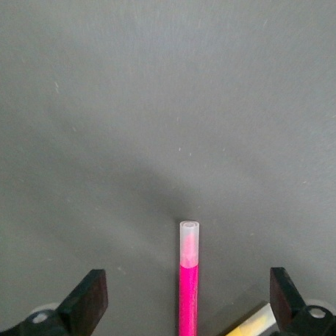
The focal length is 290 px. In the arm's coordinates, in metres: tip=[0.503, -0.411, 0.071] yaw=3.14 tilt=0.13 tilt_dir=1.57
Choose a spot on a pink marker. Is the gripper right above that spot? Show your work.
Pink marker: at (188, 308)
Spot straight below the gripper: (194, 237)
Offset right in the picture ≈ -0.007 m
Offset up in the picture ≈ -0.066 m
Picture right, in the arm's axes = (cos(yaw), sin(yaw)) = (cos(3.14), sin(3.14)) = (-1.000, 0.002)
Picture up, in the arm's axes = (-sin(yaw), cos(yaw)) = (-0.002, -1.000)
Move = offset right × picture right + offset up × picture up = -0.007 × (-1.000, 0.002) + (-0.066) × (-0.002, -1.000) = (0.007, 0.066) m
Goal = tip + move = (0.503, -0.411) + (0.007, 0.066) = (0.510, -0.345) m
Distance to move = √(0.007² + 0.066²) = 0.066 m
Lined up (within 0.02 m)? 0.066 ≥ 0.02, so no
